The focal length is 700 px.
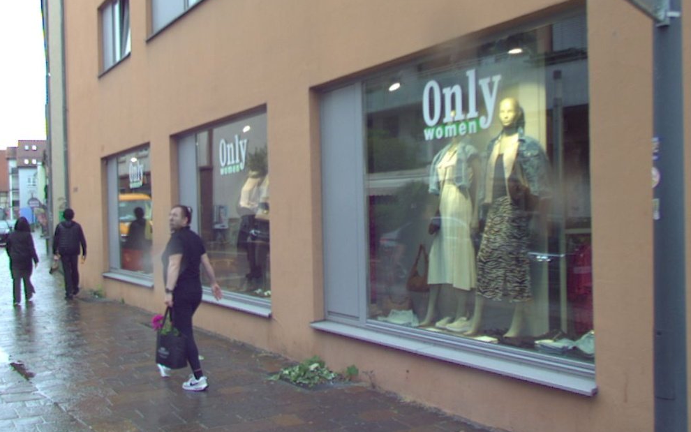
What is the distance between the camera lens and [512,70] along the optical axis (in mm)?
5828

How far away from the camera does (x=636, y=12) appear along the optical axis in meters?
4.06

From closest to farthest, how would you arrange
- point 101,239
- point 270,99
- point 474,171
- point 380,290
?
point 474,171, point 380,290, point 270,99, point 101,239

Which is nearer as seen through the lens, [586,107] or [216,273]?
[586,107]

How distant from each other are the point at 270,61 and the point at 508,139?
9.37 ft

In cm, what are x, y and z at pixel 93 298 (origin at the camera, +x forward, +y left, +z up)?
(1295, 489, -157)

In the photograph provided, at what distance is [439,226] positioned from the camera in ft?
24.6

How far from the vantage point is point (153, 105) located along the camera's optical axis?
1044cm

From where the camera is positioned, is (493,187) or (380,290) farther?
(380,290)

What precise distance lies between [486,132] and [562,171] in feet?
2.11

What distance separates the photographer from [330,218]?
6728 mm

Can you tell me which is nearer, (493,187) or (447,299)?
(493,187)

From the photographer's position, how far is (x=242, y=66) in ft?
25.8

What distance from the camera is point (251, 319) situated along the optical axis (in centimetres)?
783

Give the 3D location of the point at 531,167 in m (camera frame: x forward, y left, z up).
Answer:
(5.50, -1.35, 0.35)

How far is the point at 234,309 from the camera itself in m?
8.18

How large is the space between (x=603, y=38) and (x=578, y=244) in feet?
6.81

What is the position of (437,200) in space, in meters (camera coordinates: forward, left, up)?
(6.69, -0.82, 0.14)

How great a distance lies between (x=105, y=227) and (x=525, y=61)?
956 cm

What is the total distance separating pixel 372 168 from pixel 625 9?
2.62 m

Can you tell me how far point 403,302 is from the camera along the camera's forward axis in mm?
6827

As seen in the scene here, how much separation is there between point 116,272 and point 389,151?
761cm

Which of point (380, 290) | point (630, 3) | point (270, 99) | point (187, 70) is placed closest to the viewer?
point (630, 3)
